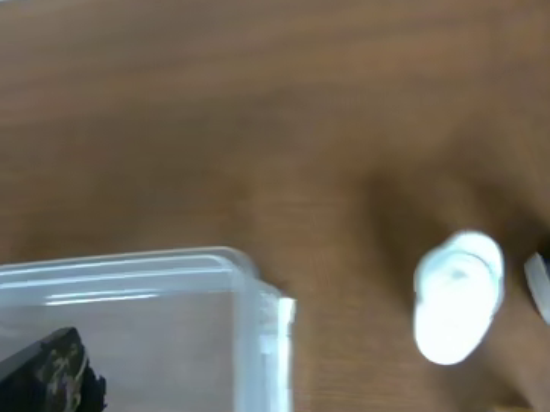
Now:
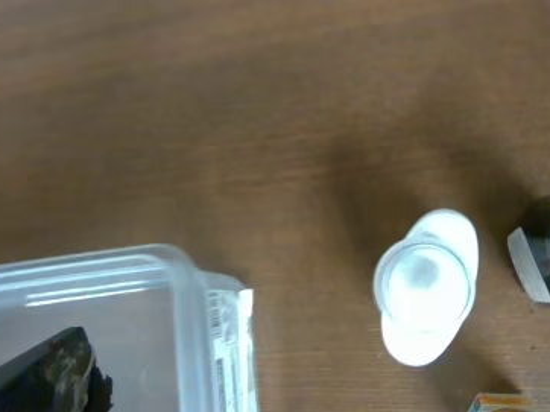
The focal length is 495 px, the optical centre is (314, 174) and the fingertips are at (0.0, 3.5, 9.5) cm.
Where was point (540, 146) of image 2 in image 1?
out of view
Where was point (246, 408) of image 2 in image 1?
[283, 404]
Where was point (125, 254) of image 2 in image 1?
[189, 254]
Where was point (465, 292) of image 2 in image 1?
[493, 295]
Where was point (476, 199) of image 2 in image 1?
[498, 229]
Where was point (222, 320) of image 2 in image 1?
[265, 320]
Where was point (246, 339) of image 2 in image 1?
[286, 343]
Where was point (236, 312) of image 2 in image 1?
[277, 316]
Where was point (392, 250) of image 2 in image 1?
[429, 255]
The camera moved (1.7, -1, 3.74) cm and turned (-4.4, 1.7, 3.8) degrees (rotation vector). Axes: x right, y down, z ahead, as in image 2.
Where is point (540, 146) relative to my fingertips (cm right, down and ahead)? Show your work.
In image 1: out of view, so can't triangulate
Depth by eye ≈ 28.3 cm
Right of the camera = (x - centre x) × depth / focal length = (540 - 314) × 28.3 / 495 = 12.9 cm
Down from the camera = (y - centre y) × depth / focal length = (146 - 174) × 28.3 / 495 = -1.6 cm
From the fingertips = (right, down, depth) - fingertips = (12.9, -1.6, 28.3) - (0.0, 3.5, 9.5) = (12.9, -5.1, 18.8) cm
Between the fingers? no
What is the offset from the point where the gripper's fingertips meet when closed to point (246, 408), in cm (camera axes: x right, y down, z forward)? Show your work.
In image 1: (283, 404)
Lens distortion: small
With the camera's turn undone = (283, 404) rotated by (4.4, -1.7, -3.8) degrees = (283, 362)
Parallax in y = 362 - 408 = -46 px
Pixels from centre = 362 - 174 = 188 px
Depth = (focal length × move down - pixels from centre × move ahead) / parallax = (495 × (-1) - 188 × 3.74) / (-46) = (-495 - 703.12) / (-46) = -1198.12 / (-46) = 26.0 cm
Right of the camera = (x - centre x) × depth / focal length = (246 - 314) × 26.0 / 495 = -3.6 cm
Down from the camera = (y - centre y) × depth / focal length = (408 - 174) × 26.0 / 495 = 12.3 cm
From the fingertips = (right, down, depth) - fingertips = (-3.6, 12.3, 26.0) - (0.0, 3.5, 9.5) = (-3.6, 8.8, 16.5) cm
Between the fingers? no
